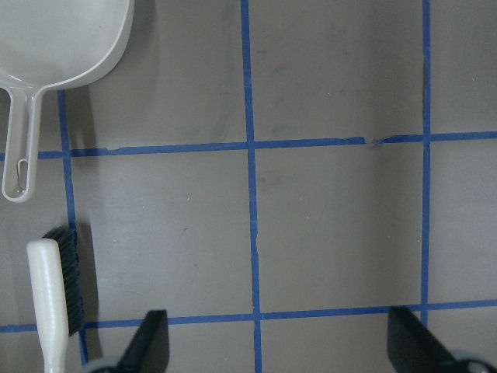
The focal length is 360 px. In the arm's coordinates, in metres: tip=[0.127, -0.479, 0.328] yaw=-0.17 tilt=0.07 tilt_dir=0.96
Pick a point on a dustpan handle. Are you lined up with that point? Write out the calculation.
Dustpan handle: pixel (23, 134)
Spot straight below the gripper: (253, 220)
Offset right in the image ≈ -0.255 m
Offset up in the image ≈ 0.113 m
Image right, in the arm's axes = (cos(yaw), sin(yaw)) = (cos(-0.17), sin(-0.17)) = (0.986, -0.169)
Image up, in the arm's axes = (-sin(yaw), cos(yaw)) = (0.169, 0.986)
Move = offset right × image right + offset up × image up = -0.255 × (0.986, -0.169) + 0.113 × (0.169, 0.986) = (-0.232, 0.155) m
New position = tip + move = (0.127, -0.479) + (-0.232, 0.155) = (-0.105, -0.324) m
Distance to move = √((-0.232)² + 0.155²) = 0.279 m
Lined up (within 0.02 m)? 0.279 ≥ 0.02, so no
